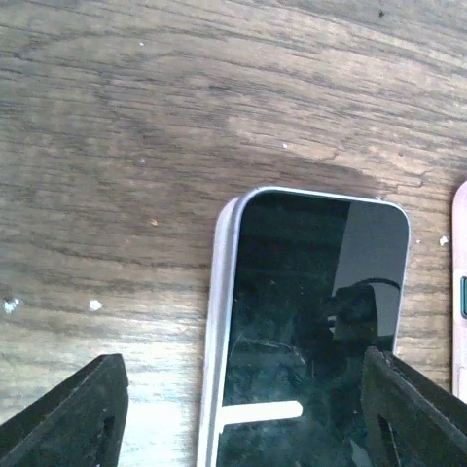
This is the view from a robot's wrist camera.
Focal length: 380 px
[request] Which direction and how far sideways to align the fingertips with the phone at [308, 272]?
A. 2 centimetres right
B. 2 centimetres left
[reply] A
[request] How far past the fingertips, in the pointing direction, is the phone at [308, 272]?
A. 7 centimetres
B. 5 centimetres
[reply] B
